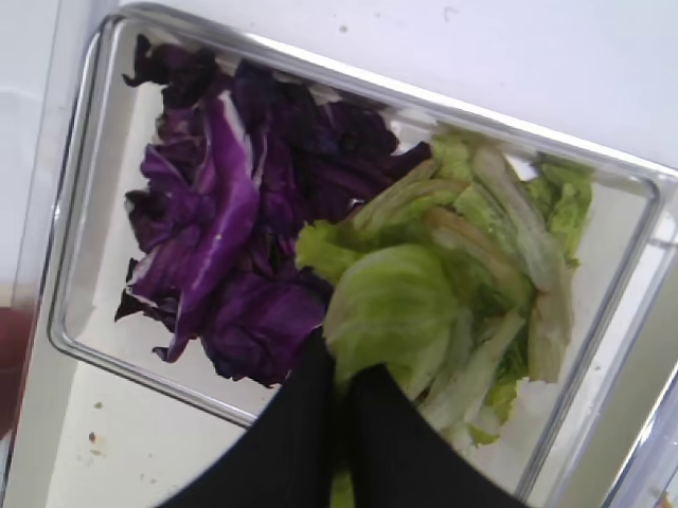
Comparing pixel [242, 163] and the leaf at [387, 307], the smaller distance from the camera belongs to the leaf at [387, 307].
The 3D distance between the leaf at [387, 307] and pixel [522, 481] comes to 16.9cm.
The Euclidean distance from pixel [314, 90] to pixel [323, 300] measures 8.4cm.
